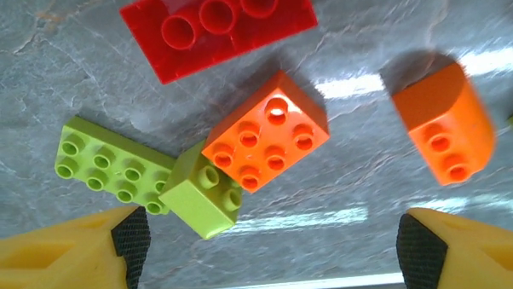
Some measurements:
Input: If a gradient fades the image to black at its top edge, which of the red brick at x=217, y=8 or the orange brick at x=267, y=133 would be dimmed more? Format: JSON
Output: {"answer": "the red brick"}
Input: Suppose the image is mirrored top-to-bottom; is the small green brick at x=202, y=191 then positioned higher in it than the red brick at x=217, y=8? Format: JSON
Output: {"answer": "yes"}
Input: Trimming the image from the bottom edge upward, which of the small green brick at x=202, y=191 or the orange brick at x=267, y=133 stays visible longer? Format: JSON
Output: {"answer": "the orange brick"}
